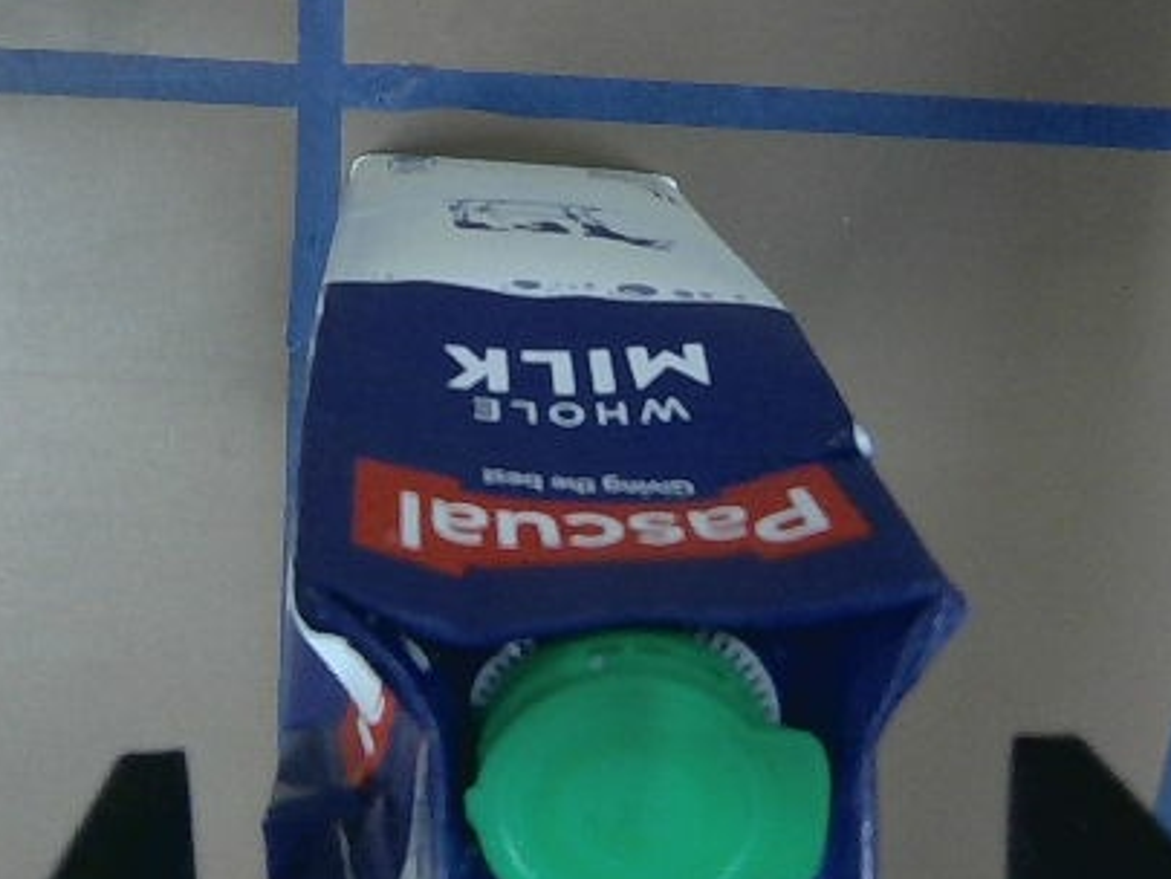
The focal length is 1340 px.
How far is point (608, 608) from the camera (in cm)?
13.9
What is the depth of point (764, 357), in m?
0.19
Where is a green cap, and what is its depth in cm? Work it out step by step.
Location: (643, 799)
Edges: (475, 785), (828, 785)
Apparent size = 828 - 475 = 353 px
Physical size: about 3.5 cm
Distance = focal length * physical size / apparent size = 1340 * 3.5 / 353 = 13.3 cm
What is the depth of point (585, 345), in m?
0.19
